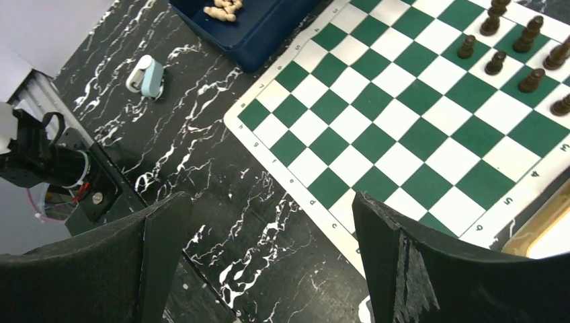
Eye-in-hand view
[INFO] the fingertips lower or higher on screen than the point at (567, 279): Higher
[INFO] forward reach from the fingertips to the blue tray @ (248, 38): 285 millimetres
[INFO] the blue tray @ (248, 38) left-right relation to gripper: Left
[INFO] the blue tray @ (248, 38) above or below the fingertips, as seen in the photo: Above
